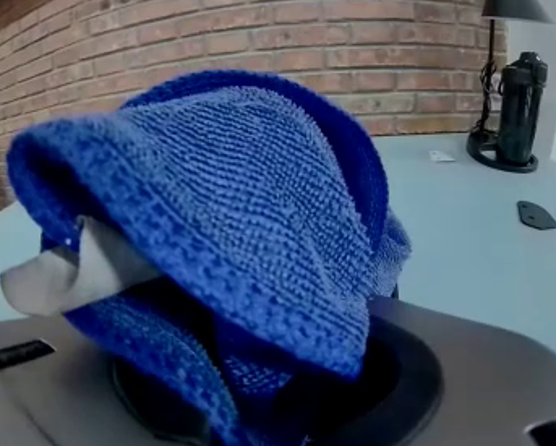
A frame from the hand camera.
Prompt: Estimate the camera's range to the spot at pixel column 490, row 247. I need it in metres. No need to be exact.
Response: 0.23

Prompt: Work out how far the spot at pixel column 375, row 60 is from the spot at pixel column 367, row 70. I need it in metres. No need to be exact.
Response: 0.03

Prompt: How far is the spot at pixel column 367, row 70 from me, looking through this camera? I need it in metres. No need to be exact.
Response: 0.49

